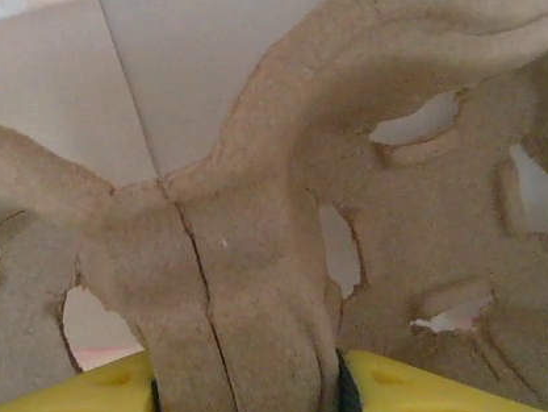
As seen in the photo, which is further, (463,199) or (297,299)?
(463,199)

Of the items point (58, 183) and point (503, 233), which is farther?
point (503, 233)

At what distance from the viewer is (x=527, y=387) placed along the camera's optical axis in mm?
108

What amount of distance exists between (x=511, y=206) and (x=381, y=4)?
0.065m

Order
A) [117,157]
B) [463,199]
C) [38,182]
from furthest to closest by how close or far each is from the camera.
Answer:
[117,157], [463,199], [38,182]

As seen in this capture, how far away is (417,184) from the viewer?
4.27 inches

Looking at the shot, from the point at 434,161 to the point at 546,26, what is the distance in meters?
0.038

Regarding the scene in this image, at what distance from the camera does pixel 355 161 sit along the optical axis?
104mm

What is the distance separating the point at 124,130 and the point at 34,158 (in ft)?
0.259

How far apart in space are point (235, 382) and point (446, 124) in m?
0.069

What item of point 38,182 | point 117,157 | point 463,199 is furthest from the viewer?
point 117,157

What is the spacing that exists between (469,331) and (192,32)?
0.312ft

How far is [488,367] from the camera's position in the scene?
0.112m

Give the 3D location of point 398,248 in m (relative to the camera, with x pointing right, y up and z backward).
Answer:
(0.026, -0.009, -0.111)

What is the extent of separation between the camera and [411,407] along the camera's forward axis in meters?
0.071

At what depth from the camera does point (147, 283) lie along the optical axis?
0.069 meters

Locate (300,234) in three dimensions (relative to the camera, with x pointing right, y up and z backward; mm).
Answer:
(4, -4, -78)

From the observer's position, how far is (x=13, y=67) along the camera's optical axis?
0.134 meters

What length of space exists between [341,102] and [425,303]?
53 mm

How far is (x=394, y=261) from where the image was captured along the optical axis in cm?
11.2

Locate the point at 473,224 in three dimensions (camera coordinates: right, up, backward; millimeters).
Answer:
(42, -4, -113)

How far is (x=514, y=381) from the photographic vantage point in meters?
0.109

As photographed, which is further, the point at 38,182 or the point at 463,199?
the point at 463,199
